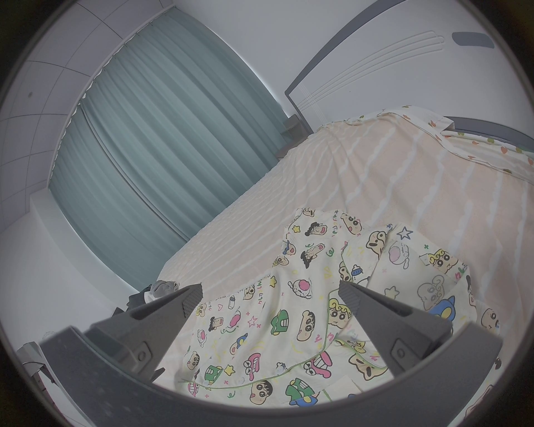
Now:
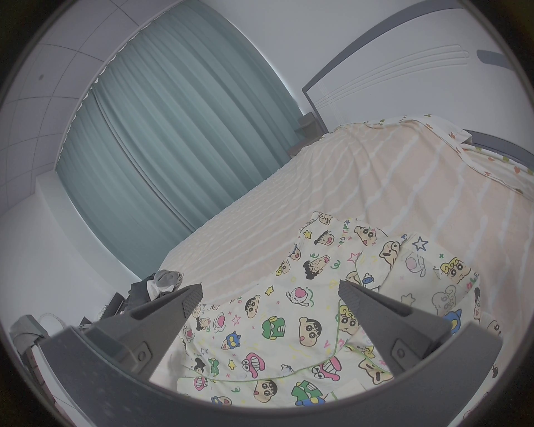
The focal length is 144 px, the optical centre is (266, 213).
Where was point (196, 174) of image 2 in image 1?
[187, 183]
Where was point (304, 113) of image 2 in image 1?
[288, 116]
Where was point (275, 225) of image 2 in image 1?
[263, 228]
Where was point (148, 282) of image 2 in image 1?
[145, 293]
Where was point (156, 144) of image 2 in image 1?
[145, 156]
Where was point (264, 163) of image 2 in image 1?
[253, 169]
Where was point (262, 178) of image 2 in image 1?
[252, 183]
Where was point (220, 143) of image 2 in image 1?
[208, 152]
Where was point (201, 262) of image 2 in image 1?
[196, 270]
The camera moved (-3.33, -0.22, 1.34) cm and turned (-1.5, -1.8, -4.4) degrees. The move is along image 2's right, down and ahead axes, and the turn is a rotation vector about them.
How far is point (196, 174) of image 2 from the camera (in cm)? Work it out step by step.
Same point in image 1: (187, 183)
Lens distortion: too large to triangulate
Depth by eye ≈ 138.5 cm
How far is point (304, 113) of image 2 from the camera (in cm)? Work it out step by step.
Same point in image 1: (288, 116)
Lens distortion: too large to triangulate
Depth by eye ≈ 123.9 cm
